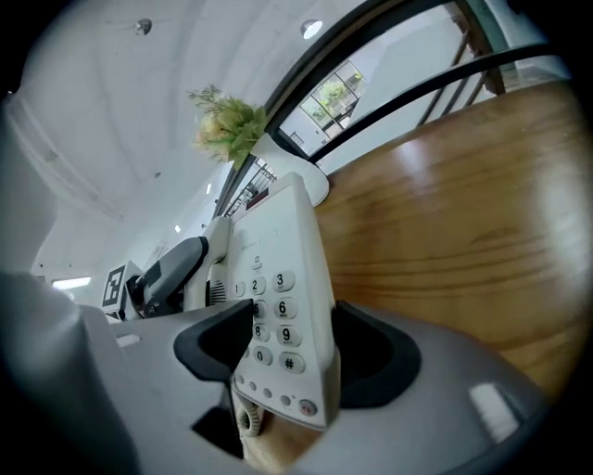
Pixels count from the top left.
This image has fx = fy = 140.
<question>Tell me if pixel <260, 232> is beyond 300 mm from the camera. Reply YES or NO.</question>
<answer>NO</answer>
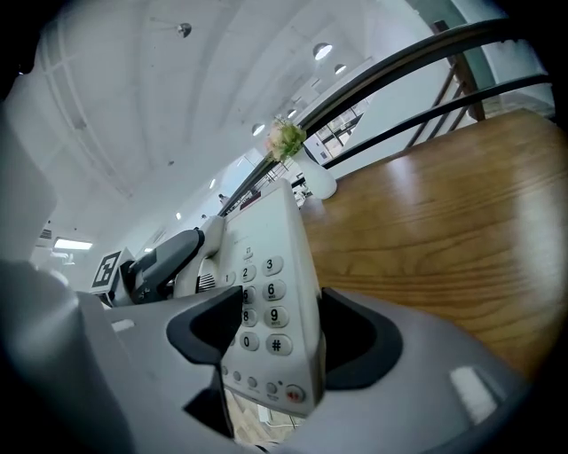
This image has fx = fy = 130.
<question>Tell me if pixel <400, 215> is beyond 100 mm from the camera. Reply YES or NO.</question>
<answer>YES</answer>
